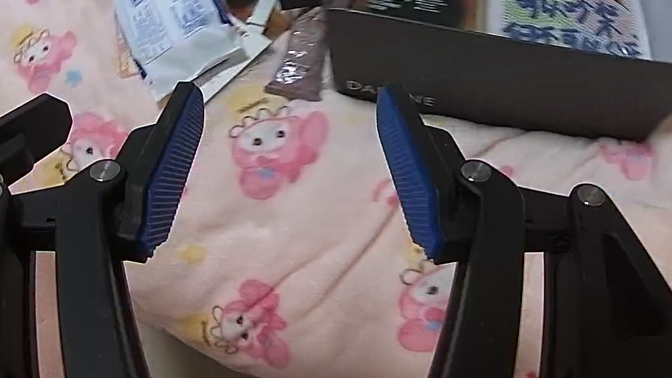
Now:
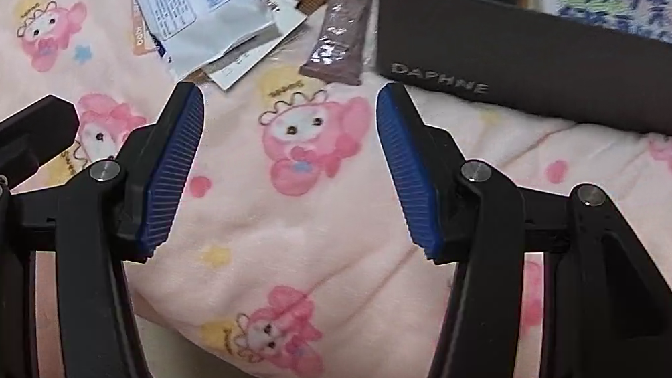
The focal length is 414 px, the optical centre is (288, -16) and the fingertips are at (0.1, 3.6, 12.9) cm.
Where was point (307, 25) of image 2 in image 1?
[272, 48]
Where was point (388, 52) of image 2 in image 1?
[341, 72]
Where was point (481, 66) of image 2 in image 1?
[429, 81]
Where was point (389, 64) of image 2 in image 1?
[344, 82]
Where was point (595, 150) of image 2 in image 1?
[543, 155]
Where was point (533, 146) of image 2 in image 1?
[482, 152]
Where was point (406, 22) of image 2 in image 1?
[356, 45]
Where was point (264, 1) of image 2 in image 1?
[233, 28]
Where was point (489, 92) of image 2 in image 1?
[437, 105]
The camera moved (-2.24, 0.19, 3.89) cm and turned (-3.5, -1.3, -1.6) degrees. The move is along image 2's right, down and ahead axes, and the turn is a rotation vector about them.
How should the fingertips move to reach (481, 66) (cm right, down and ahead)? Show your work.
Same point in image 1: (429, 81)
Lens distortion: too large to triangulate
Depth ≈ 24.7 cm
Right of the camera ≈ 12.7 cm
Down from the camera ≈ 5.4 cm
From the fingertips = (right, down, depth) - fingertips = (12.7, 5.4, 24.7) - (0.1, 3.6, 12.9) = (12.6, 1.8, 11.8) cm
Would the fingertips close on that exact spot? no
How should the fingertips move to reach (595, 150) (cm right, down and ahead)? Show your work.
Same point in image 1: (543, 155)
Lens distortion: too large to triangulate
Depth ≈ 22.2 cm
Right of the camera ≈ 22.4 cm
Down from the camera ≈ 12.1 cm
From the fingertips = (right, down, depth) - fingertips = (22.4, 12.1, 22.2) - (0.1, 3.6, 12.9) = (22.3, 8.5, 9.3) cm
Would the fingertips close on that exact spot? no
